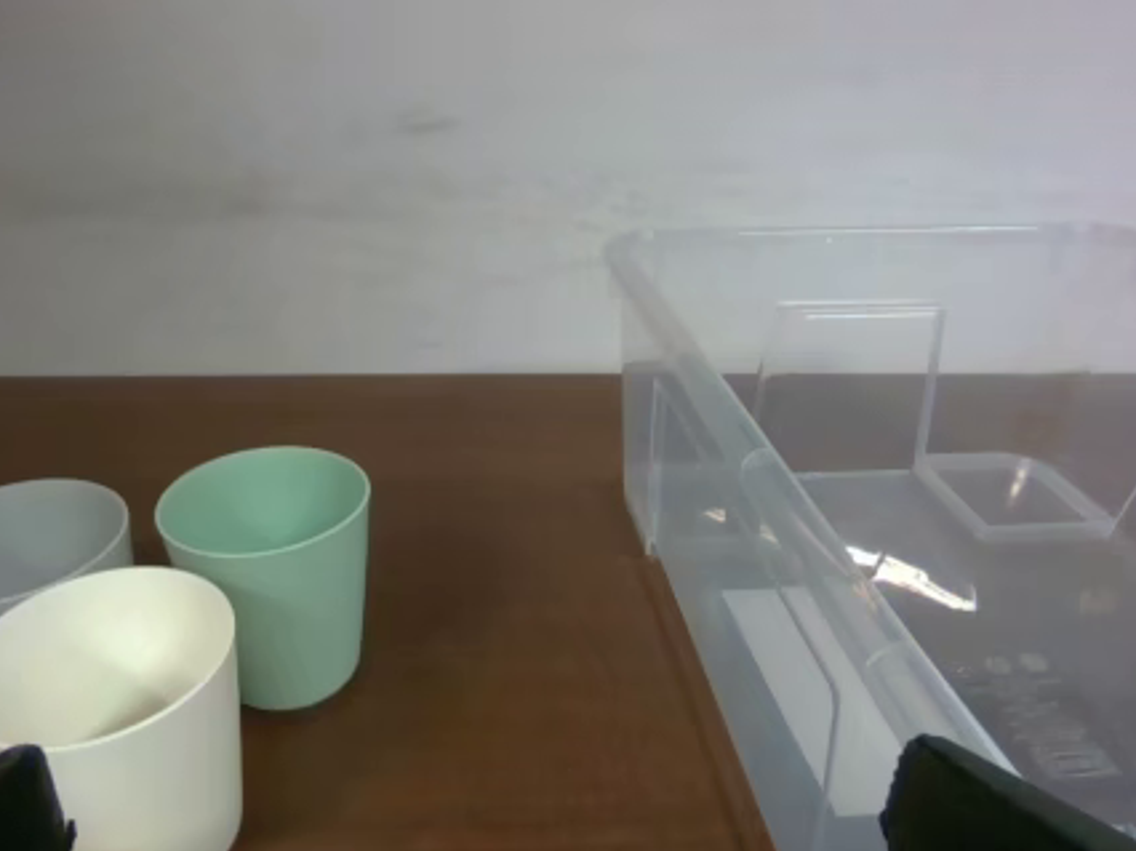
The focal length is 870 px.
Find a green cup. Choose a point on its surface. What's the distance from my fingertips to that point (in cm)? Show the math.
Where the fingertips would meet: at (475, 788), depth ≈ 9.5 cm
Green cup: at (265, 508), depth ≈ 35.4 cm
Ahead = object depth − fingertip depth = 35.4 − 9.5 = 25.9 cm
Right of the fingertips ≈ -8.8 cm
Down from the fingertips ≈ -2.3 cm
Distance = √(ahead² + right² + down²) = √(25.9² + (-8.8)² + (-2.3)²) = 27.5 cm
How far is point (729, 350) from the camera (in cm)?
46.1
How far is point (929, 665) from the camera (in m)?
0.162
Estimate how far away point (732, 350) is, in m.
0.461
